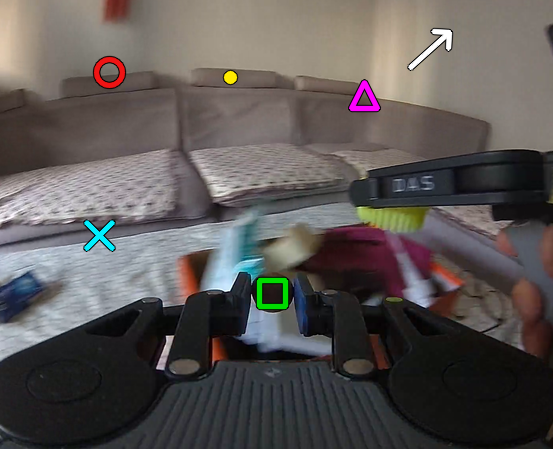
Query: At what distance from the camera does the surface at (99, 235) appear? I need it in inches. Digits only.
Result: 27.3
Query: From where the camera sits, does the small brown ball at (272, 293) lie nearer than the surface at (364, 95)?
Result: yes
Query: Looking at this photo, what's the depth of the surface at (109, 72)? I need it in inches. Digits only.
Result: 41.9
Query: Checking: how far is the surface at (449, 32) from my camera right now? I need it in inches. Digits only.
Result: 44.8
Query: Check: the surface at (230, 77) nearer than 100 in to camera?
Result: yes
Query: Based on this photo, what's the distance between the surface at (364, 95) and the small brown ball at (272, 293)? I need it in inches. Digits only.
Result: 73.5
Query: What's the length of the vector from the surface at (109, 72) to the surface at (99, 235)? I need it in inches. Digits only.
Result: 33.9
